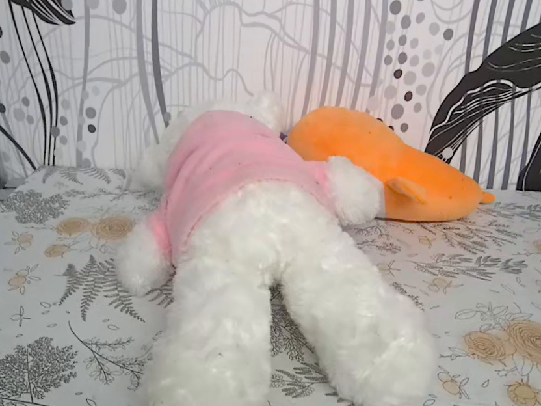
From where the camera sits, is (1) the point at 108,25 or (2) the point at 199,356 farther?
(1) the point at 108,25

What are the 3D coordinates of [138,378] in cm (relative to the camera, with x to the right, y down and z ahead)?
(-8.6, 10.6, 28.1)

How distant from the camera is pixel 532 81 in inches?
19.39

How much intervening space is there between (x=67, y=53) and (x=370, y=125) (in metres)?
0.328

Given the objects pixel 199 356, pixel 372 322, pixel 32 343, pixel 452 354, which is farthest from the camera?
pixel 452 354

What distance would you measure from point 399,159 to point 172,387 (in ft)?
0.969

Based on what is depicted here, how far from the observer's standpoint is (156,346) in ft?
0.823

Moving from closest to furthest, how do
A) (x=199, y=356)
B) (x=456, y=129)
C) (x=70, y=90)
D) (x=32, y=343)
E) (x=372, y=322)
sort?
(x=199, y=356) → (x=372, y=322) → (x=32, y=343) → (x=70, y=90) → (x=456, y=129)

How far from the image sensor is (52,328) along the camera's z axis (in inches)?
12.15

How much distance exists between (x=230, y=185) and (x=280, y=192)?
0.034 m

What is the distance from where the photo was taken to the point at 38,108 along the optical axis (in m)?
0.482

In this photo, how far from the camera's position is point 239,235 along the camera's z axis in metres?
0.276

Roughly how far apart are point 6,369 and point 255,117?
27.1 centimetres

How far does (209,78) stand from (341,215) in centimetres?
22.4

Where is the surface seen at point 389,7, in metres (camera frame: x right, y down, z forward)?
(0.120, -0.188, 0.455)

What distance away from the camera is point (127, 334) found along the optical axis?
311mm

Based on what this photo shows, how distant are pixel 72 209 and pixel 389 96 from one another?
35.7 centimetres

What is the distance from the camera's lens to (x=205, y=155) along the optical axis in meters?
0.325

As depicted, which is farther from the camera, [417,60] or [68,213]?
[417,60]

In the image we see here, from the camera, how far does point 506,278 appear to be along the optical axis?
0.416 m

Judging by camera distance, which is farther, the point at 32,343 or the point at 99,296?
the point at 99,296

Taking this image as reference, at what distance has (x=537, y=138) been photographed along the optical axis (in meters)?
0.518

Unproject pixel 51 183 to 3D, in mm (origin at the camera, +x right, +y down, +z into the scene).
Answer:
(-247, -20, 476)
